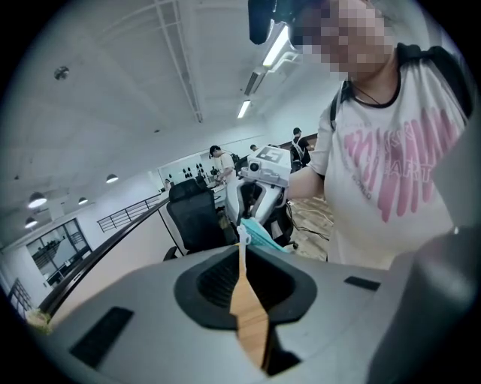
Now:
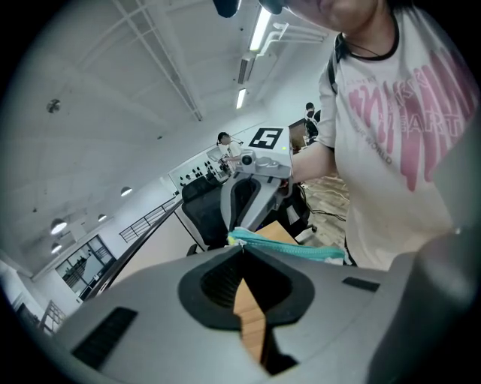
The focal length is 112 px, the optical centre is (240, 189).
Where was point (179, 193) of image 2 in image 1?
[165, 190]
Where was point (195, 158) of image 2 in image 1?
[187, 158]
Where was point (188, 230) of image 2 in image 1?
[169, 231]
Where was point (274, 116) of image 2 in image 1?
[272, 133]
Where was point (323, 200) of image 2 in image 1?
[307, 219]
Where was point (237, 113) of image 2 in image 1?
[237, 122]
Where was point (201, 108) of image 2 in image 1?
[203, 110]
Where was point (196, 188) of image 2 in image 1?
[184, 189]
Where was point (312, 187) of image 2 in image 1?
[298, 205]
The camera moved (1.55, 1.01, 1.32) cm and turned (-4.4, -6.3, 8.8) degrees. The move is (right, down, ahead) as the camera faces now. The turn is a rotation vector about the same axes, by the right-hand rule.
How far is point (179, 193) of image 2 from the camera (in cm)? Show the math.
Match in image 1: (165, 190)
Lens distortion: too large to triangulate
Estimated depth ≈ 445.0 cm
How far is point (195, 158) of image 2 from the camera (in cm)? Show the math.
Match in image 1: (187, 158)
Lens distortion: small
Without the rotation = (187, 158) rotated by (4.4, 6.3, -8.8) degrees = (196, 158)
Disparity in x = 196 - 195 = 1 px, too small to triangulate
Estimated depth ≈ 446.7 cm
